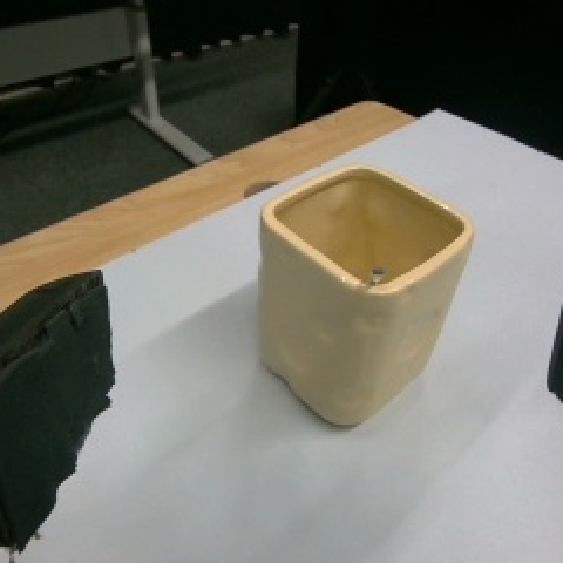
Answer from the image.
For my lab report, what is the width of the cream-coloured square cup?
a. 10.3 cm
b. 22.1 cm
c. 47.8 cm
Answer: a
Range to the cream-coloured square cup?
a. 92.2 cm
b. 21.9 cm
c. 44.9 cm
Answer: b
